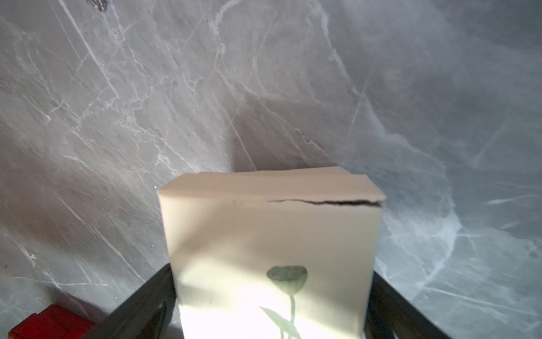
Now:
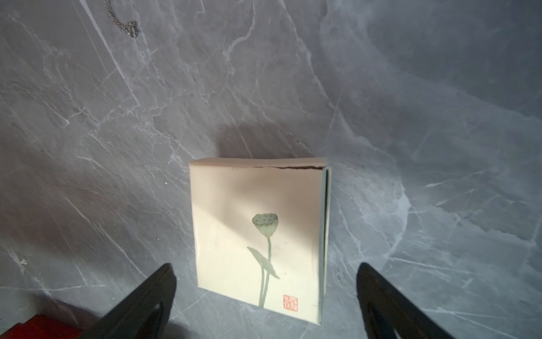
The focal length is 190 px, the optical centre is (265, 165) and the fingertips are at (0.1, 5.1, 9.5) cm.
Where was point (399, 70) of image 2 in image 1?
[463, 34]
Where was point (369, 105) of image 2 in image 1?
[411, 90]
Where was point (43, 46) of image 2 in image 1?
[11, 30]
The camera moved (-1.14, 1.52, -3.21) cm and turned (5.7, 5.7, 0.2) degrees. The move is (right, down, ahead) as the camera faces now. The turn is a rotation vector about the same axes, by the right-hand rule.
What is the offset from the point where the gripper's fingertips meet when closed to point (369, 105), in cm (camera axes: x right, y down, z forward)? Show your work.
In image 1: (411, 90)
Lens distortion: small
Corrected for the turn = (411, 90) rotated by (-5.7, -5.7, -0.2) degrees = (379, 115)
Shift in x = 379 − 369 = 10 px
Pixels from centre = 379 − 265 = 114 px
Depth = (focal length × move right − pixels from centre × move ahead) / shift = (190 × (-1.14) − 114 × (-3.21)) / 10 = (-216.6 − (-365.94)) / 10 = 149.34 / 10 = 14.9 cm
Right of the camera ≈ 8.2 cm
Down from the camera ≈ -4.4 cm
Offset = (right, down, depth) − fingertips = (8.2, -4.4, 14.9) − (0.1, 5.1, 9.5) = (8.1, -9.5, 5.4) cm
Between the fingers? no
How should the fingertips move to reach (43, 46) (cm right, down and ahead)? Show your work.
In image 1: (11, 30)
Lens distortion: small
Corrected for the turn = (11, 30) rotated by (-5.7, -5.7, -0.2) degrees = (-29, 40)
Shift in x = -29 − 43 = -72 px
Pixels from centre = -29 − 265 = -294 px
Depth = (focal length × move right − pixels from centre × move ahead) / shift = (190 × (-1.14) − (-294) × (-3.21)) / (-72) = (-216.6 − 943.74) / (-72) = -1160.34 / (-72) = 16.1 cm
Right of the camera ≈ -18.9 cm
Down from the camera ≈ -9.4 cm
Offset = (right, down, depth) − fingertips = (-18.9, -9.4, 16.1) − (0.1, 5.1, 9.5) = (-19.0, -14.5, 6.6) cm
Between the fingers? no
